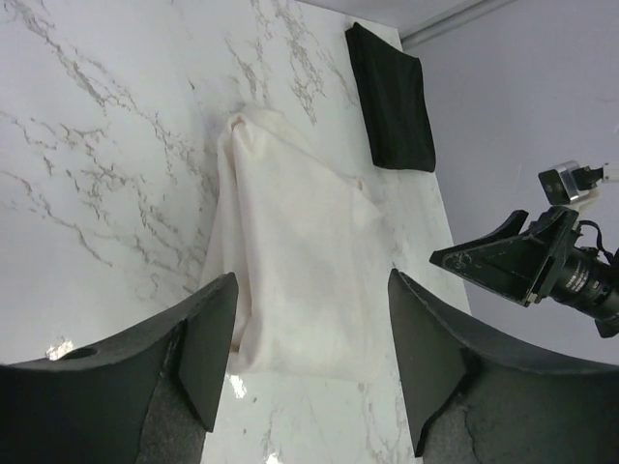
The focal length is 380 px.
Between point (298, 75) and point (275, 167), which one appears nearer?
point (275, 167)

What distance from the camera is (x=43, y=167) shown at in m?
0.200

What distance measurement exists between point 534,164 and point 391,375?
477 mm

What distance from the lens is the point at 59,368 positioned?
48 mm

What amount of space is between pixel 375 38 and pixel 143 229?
0.447m

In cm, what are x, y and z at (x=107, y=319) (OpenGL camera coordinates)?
(-11.9, -4.9, -21.5)

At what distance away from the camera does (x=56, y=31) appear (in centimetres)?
21.6

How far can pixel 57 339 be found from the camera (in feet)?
0.636

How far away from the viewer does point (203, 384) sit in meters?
0.105

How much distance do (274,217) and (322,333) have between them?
9.2 centimetres

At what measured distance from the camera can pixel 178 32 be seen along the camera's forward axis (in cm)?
28.5

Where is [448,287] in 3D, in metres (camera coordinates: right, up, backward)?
(0.243, -0.098, -0.691)

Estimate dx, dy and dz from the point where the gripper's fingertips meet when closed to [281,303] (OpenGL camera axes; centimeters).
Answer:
(-1.9, -2.5, -9.1)

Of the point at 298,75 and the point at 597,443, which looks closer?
the point at 597,443

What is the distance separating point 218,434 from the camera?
10.26 inches

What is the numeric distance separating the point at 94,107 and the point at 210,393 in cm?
19.7

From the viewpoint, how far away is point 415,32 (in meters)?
0.706

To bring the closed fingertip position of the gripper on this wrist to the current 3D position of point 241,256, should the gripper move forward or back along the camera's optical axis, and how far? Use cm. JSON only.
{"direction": "forward", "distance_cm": 11.3}

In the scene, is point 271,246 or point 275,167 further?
point 275,167

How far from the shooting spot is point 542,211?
2.298 ft

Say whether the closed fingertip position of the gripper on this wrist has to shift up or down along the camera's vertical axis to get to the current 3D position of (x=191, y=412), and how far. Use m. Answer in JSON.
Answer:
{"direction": "down", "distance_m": 0.027}

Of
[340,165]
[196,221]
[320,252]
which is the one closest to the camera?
[196,221]

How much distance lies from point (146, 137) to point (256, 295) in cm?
13.0

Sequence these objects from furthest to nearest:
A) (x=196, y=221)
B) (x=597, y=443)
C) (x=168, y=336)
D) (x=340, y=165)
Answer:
1. (x=340, y=165)
2. (x=196, y=221)
3. (x=168, y=336)
4. (x=597, y=443)

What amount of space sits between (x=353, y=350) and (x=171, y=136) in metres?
0.221

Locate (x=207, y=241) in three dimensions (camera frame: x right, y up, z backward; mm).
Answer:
(-79, -5, -279)

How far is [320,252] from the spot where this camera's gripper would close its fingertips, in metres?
0.170
